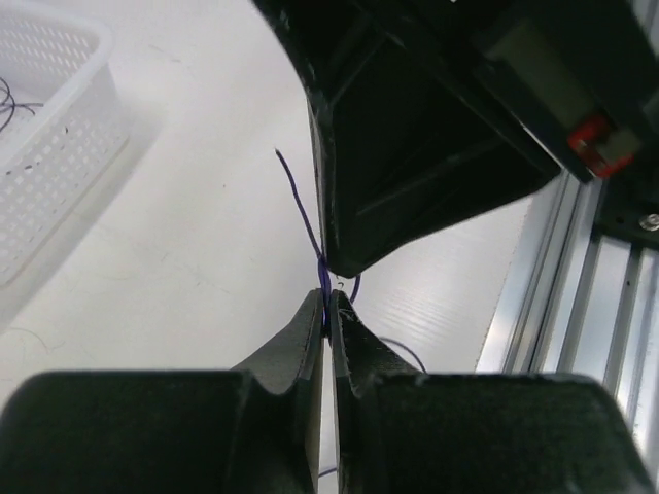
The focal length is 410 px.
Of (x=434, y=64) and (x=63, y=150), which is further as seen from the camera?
(x=63, y=150)

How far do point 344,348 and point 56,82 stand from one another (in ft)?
1.587

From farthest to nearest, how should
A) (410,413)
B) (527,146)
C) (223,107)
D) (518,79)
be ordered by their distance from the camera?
(223,107)
(527,146)
(518,79)
(410,413)

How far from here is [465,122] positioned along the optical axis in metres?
0.096

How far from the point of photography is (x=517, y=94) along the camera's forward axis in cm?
7.4

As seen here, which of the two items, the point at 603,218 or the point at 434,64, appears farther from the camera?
the point at 603,218

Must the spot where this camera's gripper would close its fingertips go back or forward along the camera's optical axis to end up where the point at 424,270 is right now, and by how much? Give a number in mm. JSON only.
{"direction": "forward", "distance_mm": 171}

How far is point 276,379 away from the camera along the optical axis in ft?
0.232

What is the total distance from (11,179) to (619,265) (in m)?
0.453

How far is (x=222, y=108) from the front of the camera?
42.1 cm

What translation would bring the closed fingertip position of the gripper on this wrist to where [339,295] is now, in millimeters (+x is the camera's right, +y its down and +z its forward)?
(4, -3, -14)

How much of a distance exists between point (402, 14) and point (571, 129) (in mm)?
42

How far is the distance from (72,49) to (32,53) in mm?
70

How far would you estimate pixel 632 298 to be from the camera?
0.297 meters

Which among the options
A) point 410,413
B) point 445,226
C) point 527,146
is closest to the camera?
point 410,413

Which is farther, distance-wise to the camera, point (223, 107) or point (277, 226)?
point (223, 107)

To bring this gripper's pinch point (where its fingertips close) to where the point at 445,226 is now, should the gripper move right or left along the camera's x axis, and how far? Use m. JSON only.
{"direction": "right", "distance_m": 0.037}

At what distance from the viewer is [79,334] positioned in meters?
0.322

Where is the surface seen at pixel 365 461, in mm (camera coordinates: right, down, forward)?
(3, 19, 36)

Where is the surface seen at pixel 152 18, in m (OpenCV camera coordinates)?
(-0.227, -0.298, 0.506)

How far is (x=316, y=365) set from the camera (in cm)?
8.1

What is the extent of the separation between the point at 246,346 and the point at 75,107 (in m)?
0.229

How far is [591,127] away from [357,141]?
0.162ft

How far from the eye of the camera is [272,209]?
1.177 feet

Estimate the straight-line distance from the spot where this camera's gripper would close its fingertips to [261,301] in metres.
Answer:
0.181

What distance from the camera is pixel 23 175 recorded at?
0.293 meters

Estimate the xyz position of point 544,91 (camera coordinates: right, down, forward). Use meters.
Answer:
(0.039, -0.030, 0.073)
